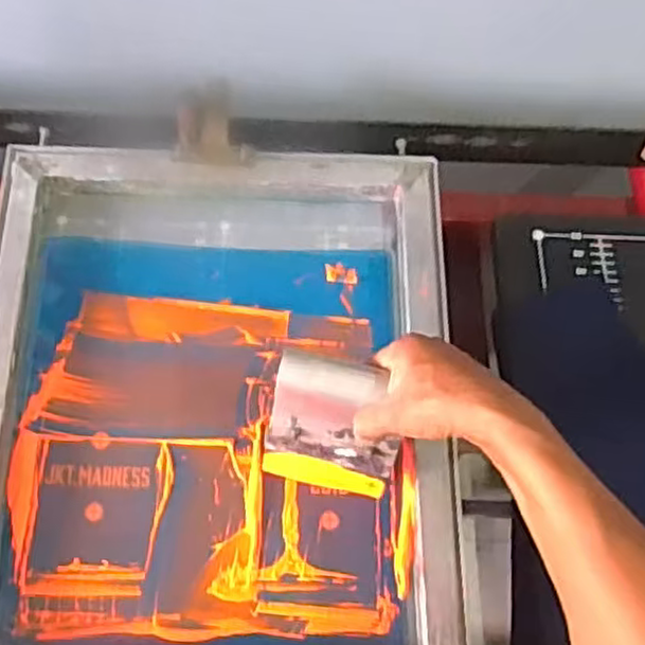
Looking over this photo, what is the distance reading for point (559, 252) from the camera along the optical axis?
0.758 meters

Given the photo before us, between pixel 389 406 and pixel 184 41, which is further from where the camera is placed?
pixel 184 41

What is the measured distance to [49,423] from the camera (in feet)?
2.032

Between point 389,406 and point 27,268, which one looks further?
point 27,268

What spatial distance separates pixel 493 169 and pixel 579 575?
0.717 m

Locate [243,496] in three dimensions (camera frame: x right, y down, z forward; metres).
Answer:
(-0.067, 0.147, 0.604)

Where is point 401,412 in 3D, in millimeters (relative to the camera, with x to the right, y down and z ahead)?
(53, 63, 506)

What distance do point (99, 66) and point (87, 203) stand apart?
250 mm

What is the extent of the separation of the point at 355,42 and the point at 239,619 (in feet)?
2.186

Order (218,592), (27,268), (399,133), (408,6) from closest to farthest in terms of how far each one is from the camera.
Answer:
(218,592)
(27,268)
(399,133)
(408,6)

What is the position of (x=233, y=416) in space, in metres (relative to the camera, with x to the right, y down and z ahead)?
(-0.079, 0.084, 0.641)

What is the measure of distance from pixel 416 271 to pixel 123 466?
0.316 m

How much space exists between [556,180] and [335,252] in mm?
431

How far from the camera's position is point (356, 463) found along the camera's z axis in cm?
58.3

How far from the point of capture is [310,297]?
711mm

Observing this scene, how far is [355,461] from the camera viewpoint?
0.582m

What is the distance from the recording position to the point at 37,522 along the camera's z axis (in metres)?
0.573

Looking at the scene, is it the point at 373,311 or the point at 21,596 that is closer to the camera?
the point at 21,596

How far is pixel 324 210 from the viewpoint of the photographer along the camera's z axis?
0.751 meters

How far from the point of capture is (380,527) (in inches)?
23.88

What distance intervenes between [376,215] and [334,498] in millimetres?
286

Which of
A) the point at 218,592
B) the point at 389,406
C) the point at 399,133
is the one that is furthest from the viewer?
the point at 399,133

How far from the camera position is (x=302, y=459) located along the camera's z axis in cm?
62.5
